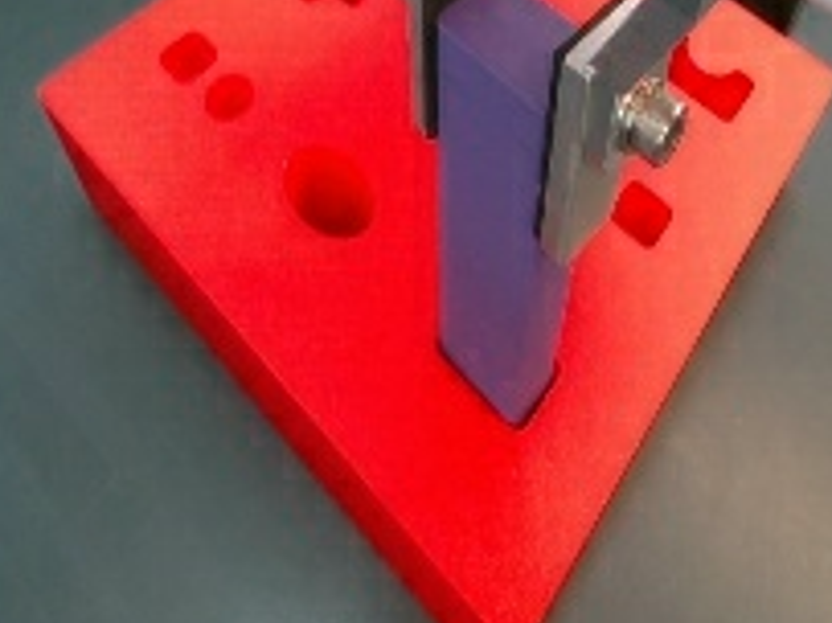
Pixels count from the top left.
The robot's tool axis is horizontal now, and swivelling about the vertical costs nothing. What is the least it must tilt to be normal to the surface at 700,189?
90°
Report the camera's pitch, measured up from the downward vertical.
32°
